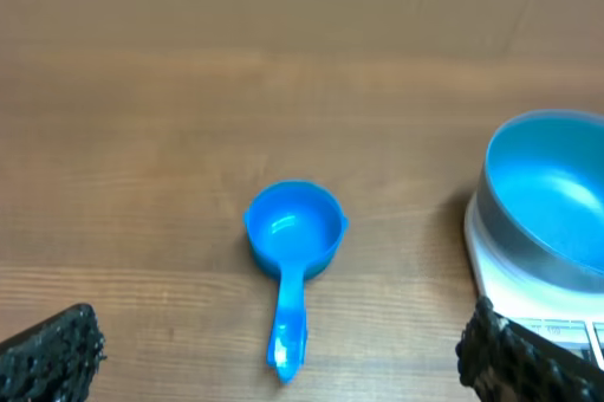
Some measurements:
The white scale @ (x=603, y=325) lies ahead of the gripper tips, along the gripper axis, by 164 millimeters.
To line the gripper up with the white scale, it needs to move 262 millimeters right.
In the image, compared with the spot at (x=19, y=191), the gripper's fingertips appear lower.
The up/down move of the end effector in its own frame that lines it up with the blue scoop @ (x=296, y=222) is 130 millimeters down.
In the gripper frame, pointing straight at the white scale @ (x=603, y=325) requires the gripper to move down.
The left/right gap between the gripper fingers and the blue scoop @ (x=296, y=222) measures 7 millimeters right.
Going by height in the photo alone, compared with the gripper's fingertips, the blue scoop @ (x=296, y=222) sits higher.
